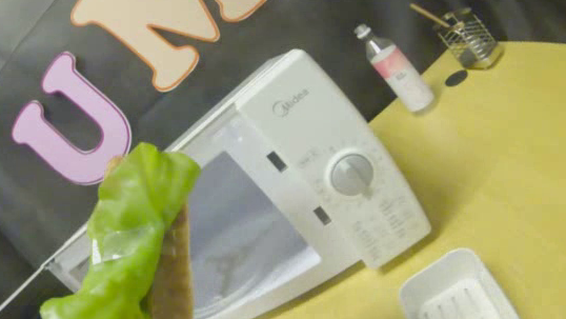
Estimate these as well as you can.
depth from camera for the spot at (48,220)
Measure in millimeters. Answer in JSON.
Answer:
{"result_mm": 741}
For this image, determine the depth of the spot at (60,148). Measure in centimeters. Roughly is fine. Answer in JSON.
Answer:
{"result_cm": 69}
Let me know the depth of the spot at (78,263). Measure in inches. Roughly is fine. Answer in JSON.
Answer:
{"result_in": 13}
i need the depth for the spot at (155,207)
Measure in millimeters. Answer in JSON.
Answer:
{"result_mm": 99}
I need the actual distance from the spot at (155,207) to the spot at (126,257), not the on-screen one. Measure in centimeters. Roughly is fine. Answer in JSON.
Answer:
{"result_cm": 2}
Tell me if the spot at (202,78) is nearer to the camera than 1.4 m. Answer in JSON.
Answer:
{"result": true}
